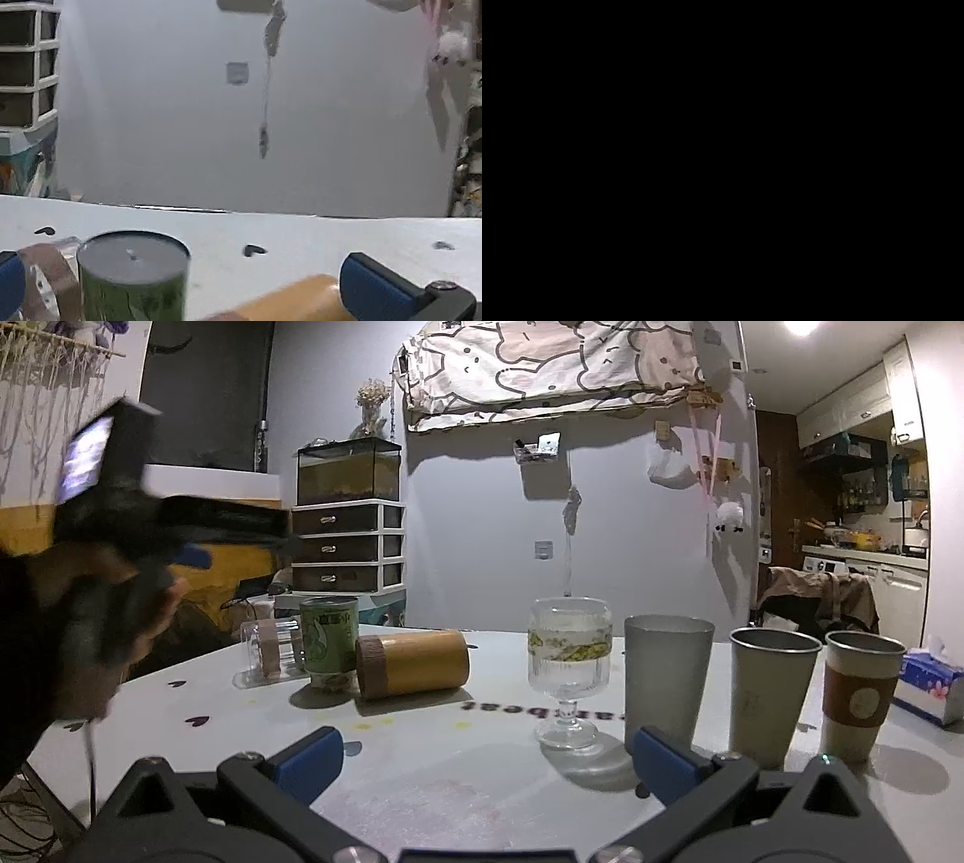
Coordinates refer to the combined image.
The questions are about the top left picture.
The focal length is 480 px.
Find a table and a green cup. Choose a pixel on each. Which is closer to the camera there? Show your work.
Table: pixel (312, 235), depth ≈ 57.7 cm
Green cup: pixel (134, 309), depth ≈ 27.7 cm
Comparison: 27.7 < 57.7
Closer to the camera: green cup
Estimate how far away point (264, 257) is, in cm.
51.9
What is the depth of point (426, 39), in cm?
112.7
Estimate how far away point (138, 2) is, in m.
1.168
